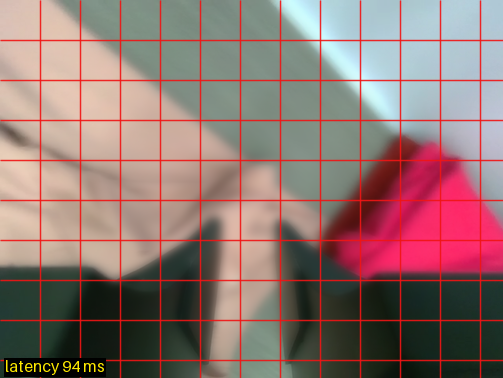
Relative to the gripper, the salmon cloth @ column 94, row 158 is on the left.
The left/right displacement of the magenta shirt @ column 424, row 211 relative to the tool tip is 175 mm right.
